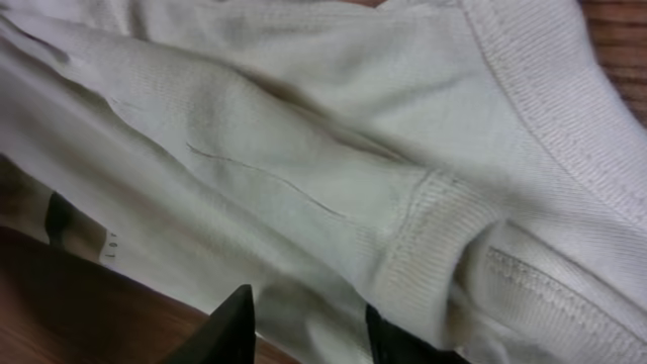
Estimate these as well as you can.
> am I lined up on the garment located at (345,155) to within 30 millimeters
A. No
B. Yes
A. No
